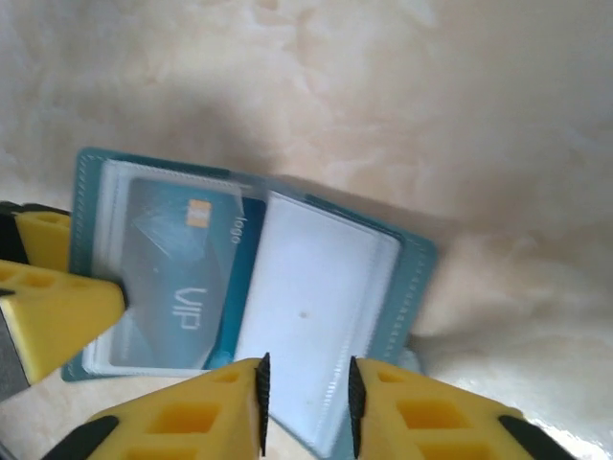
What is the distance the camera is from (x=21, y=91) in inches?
11.66

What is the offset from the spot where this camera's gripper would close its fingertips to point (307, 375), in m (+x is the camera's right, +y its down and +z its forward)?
(0.000, 0.021, 0.058)

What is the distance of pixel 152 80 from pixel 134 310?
0.13m

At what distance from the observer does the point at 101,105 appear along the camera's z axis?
0.24 metres

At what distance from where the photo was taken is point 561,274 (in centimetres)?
11.4

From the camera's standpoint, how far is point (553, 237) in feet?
0.38

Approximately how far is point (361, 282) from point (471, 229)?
41 millimetres

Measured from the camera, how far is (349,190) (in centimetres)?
15.0

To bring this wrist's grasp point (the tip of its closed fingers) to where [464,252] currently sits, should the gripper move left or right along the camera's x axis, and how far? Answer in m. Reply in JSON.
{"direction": "right", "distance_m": 0.053}

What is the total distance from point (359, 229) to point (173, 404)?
8.5 centimetres

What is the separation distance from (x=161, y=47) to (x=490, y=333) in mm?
209

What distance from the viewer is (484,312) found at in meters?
0.13

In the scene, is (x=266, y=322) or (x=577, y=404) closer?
(x=577, y=404)

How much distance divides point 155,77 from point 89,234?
10.7cm

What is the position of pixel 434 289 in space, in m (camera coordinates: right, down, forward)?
(0.046, 0.020, 0.135)

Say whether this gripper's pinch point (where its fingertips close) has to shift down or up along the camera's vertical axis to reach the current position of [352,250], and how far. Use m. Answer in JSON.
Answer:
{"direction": "up", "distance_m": 0.029}

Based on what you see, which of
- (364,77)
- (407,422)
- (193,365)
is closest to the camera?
(407,422)

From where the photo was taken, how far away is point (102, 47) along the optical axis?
9.14 inches

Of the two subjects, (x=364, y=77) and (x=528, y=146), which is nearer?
(x=528, y=146)

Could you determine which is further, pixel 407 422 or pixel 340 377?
pixel 340 377

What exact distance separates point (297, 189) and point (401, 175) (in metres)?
0.05

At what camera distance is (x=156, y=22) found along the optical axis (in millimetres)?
202

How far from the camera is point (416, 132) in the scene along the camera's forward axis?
13.3cm

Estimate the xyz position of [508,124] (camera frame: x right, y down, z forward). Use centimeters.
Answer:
(6.4, -3.5, 11.8)

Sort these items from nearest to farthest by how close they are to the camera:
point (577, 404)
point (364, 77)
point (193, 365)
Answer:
point (577, 404) < point (364, 77) < point (193, 365)

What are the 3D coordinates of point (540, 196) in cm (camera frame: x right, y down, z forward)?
(7.2, -1.1, 11.5)

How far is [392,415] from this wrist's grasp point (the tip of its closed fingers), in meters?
0.03
